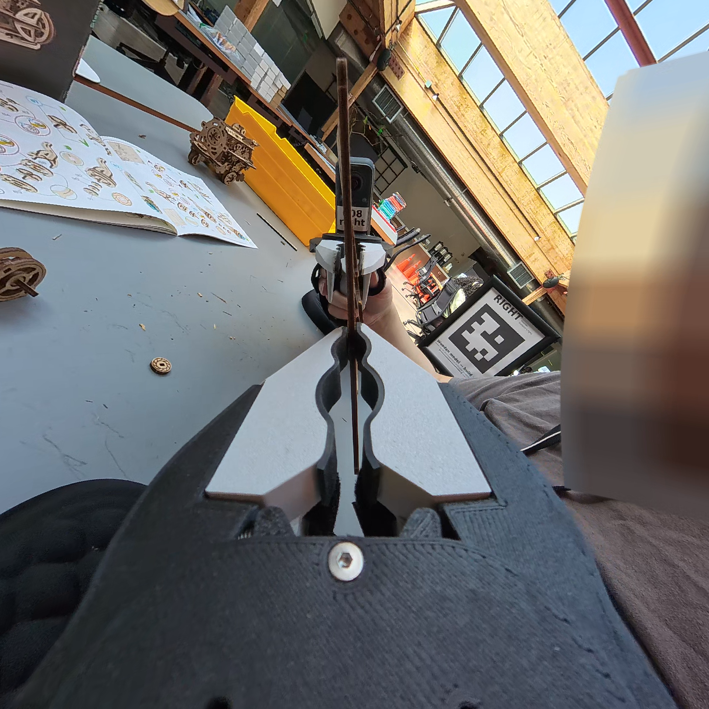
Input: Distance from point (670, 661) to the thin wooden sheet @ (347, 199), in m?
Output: 0.333 metres
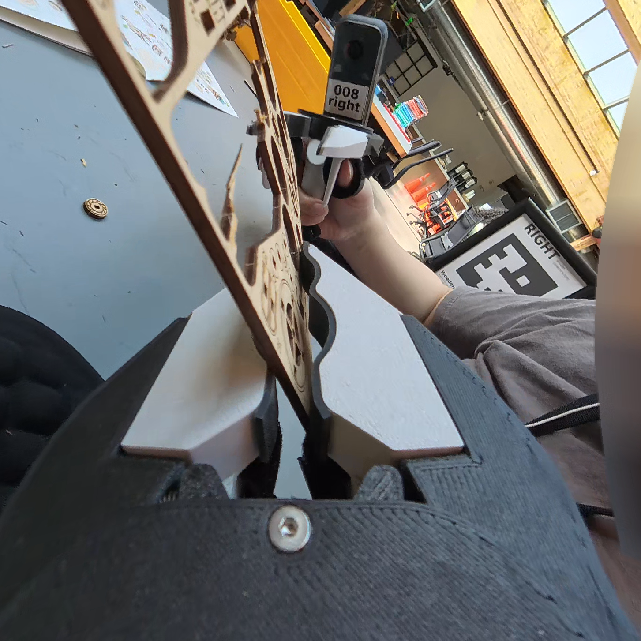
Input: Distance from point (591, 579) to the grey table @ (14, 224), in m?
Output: 0.222 metres
